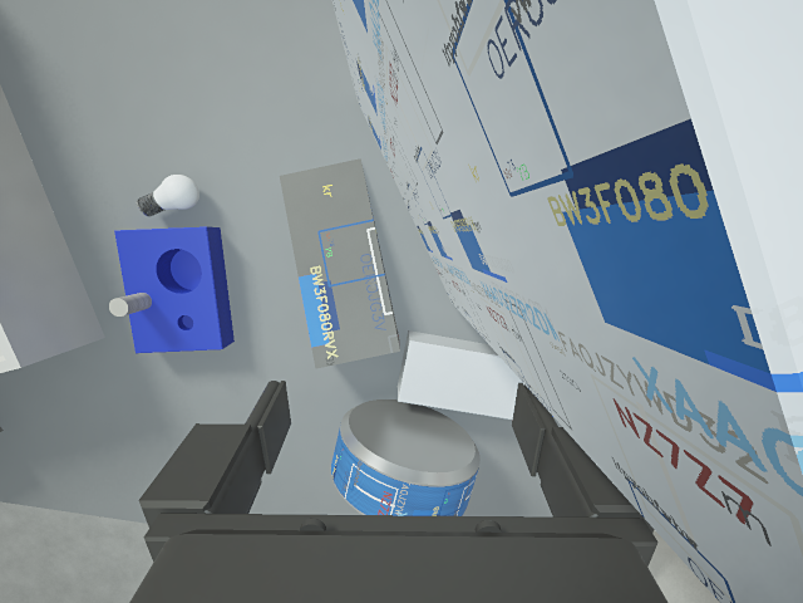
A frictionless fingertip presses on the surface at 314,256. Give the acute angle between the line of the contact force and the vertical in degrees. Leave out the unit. 14
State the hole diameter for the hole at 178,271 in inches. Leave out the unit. 1
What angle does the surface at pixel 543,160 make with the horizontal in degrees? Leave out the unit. 90
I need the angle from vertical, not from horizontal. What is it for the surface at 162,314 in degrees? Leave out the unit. 90
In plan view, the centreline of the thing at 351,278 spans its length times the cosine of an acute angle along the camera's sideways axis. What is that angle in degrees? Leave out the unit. 78
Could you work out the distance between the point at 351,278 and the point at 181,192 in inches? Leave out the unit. 4
